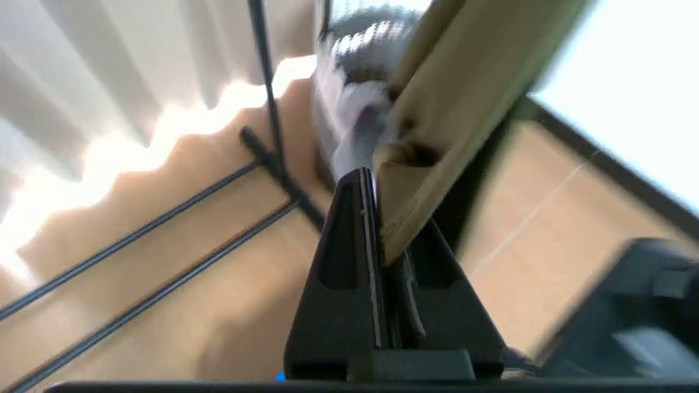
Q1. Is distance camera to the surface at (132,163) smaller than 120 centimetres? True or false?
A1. true

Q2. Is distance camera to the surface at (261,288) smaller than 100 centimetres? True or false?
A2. true

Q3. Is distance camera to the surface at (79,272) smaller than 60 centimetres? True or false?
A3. false

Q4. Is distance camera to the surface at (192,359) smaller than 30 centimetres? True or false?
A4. false

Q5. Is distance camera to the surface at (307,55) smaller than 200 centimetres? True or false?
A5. true

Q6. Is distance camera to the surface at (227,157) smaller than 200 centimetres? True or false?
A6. true

